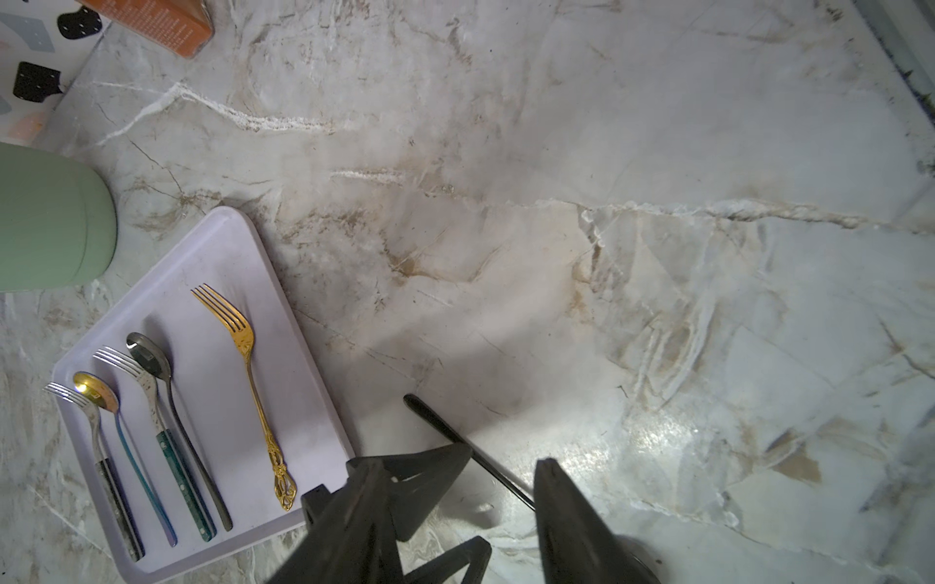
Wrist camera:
[INFO] left or right from the gripper to the teal handle at pixel (x=180, y=471): Left.
[INFO] TCP lateral offset to the gold fork at pixel (x=215, y=302): Left by 237 mm.
[INFO] remaining stroke from the fingertips to the teal handle at pixel (x=180, y=471): 159 mm.
